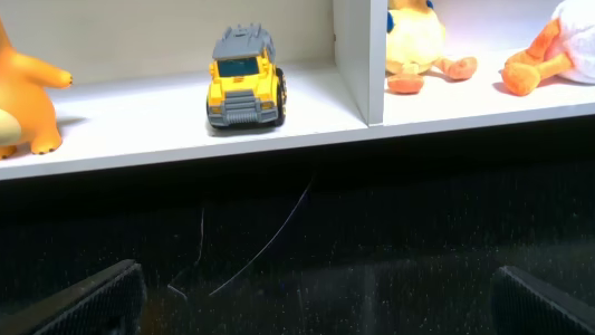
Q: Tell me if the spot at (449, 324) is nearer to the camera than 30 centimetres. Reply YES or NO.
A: YES
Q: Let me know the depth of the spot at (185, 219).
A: ~36.2 centimetres
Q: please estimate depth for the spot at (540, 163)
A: ~41.2 centimetres
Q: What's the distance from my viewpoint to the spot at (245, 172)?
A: ~43.1 centimetres
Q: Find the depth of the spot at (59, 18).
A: ~42.8 centimetres
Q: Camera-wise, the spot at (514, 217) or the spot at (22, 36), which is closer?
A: the spot at (514, 217)
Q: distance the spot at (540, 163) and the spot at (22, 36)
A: ~62.9 centimetres
